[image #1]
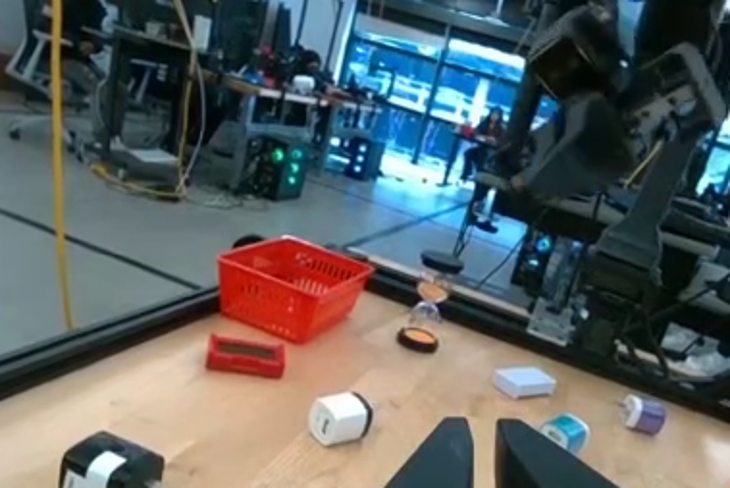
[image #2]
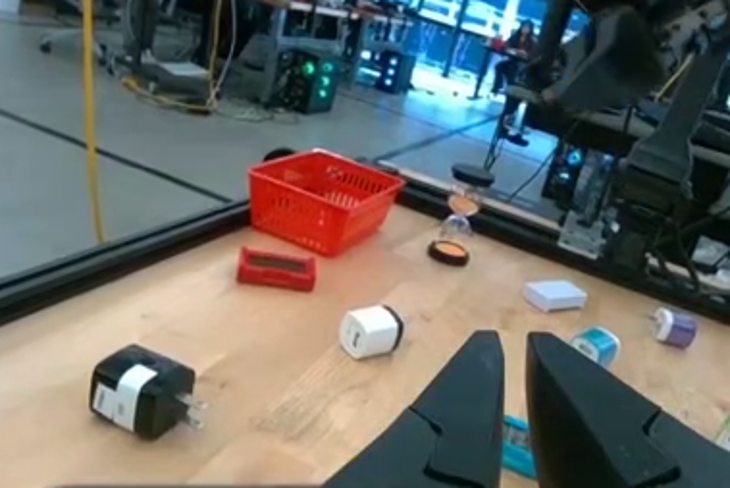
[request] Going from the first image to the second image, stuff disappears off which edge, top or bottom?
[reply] Top
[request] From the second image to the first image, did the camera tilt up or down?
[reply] Up
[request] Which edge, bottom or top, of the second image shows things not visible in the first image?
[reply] Bottom
